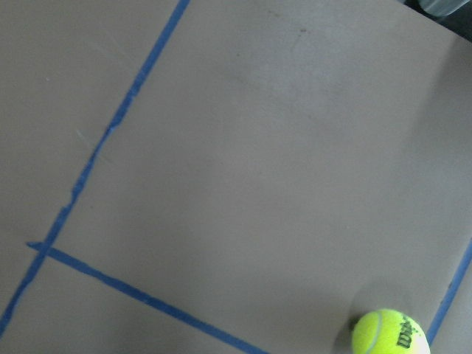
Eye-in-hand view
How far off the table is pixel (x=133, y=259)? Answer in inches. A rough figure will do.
0 inches.

